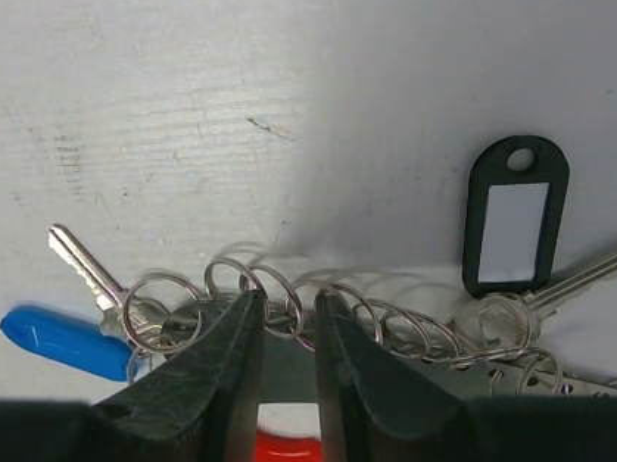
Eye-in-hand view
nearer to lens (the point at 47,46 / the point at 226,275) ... The point at 47,46.
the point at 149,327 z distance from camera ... 185 mm.
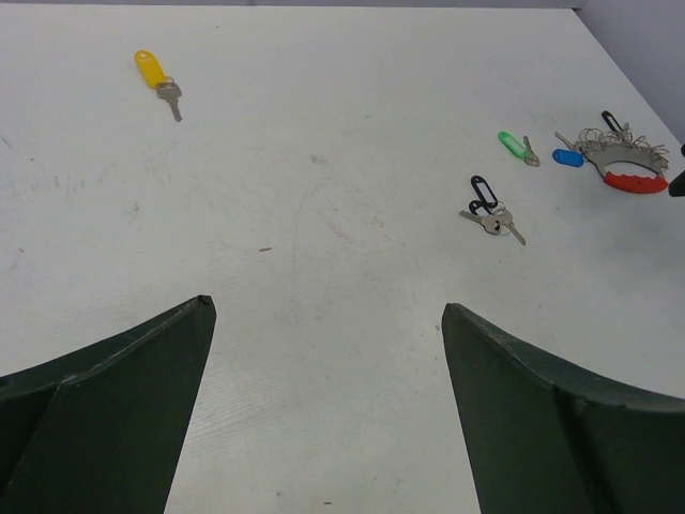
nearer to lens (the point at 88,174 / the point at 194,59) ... The point at 88,174.
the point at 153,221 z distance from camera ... 389 mm.
